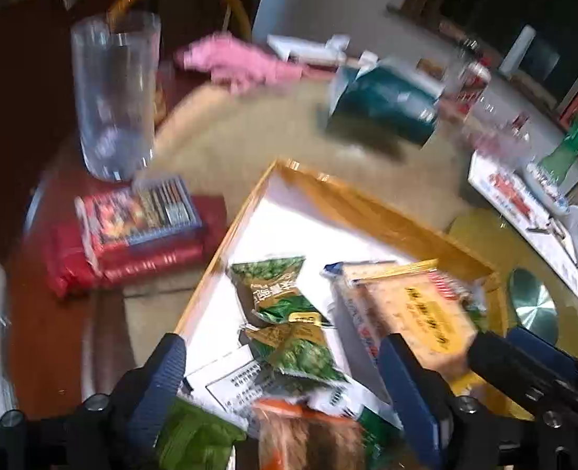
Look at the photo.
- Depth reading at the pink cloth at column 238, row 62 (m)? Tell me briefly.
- 0.448 metres or so.
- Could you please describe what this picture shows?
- A gripper is held over a cluttered table, above a shallow box with a white inside that holds several packaged items, with a clear glass, red packs and a pink cloth nearby.
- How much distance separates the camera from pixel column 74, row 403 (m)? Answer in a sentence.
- That's 0.159 metres.
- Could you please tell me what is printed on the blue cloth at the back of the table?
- The cloth there is pink, with no visible print.
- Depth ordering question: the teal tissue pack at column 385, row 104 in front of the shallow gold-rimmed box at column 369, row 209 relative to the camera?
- Nope
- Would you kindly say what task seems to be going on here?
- Packaged items seem to be being placed into or picked out of a box.
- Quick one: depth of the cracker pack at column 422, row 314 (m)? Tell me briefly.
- Roughly 0.180 metres from the viewpoint.
